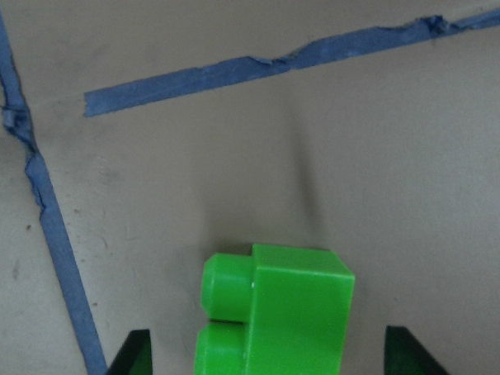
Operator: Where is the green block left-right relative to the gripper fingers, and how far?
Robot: 0.2 inches to the right
